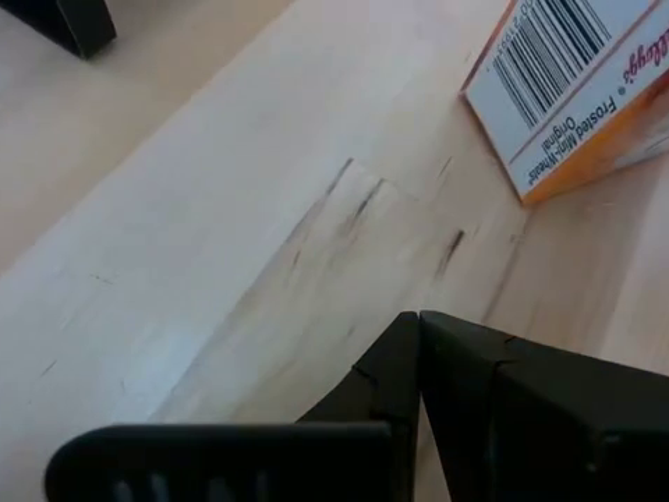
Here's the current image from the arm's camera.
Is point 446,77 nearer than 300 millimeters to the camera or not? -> yes
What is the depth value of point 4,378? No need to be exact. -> Looks like 10 centimeters.
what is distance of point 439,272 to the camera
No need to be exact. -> The camera is 12 centimeters from point 439,272.
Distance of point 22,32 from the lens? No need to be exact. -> Its depth is about 12 centimeters.
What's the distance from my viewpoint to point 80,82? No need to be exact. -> Looks like 12 centimeters.
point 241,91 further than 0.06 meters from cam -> yes
